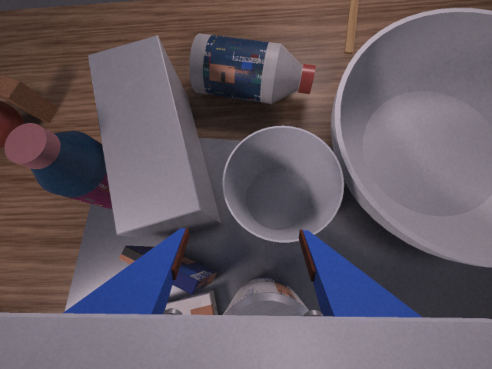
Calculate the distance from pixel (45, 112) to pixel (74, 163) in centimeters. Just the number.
18.1
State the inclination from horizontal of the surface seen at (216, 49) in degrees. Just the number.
5
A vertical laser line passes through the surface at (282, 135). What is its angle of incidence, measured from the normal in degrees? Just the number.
83
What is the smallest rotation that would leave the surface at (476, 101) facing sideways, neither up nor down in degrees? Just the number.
58
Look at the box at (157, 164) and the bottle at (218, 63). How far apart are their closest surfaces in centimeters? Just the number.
1.1
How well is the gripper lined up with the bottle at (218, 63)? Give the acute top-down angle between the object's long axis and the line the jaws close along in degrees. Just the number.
11
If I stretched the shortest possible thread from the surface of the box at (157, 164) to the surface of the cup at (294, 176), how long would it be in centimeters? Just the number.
1.7
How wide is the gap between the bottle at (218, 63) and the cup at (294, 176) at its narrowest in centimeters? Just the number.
6.1
